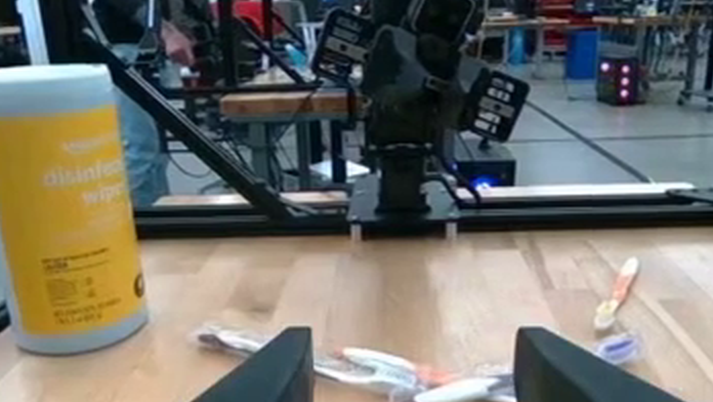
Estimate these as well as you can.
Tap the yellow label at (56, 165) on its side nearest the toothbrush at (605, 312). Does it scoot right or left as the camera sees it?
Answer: left
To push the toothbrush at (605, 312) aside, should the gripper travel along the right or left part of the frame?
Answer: right
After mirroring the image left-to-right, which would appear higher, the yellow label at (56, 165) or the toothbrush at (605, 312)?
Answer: the yellow label
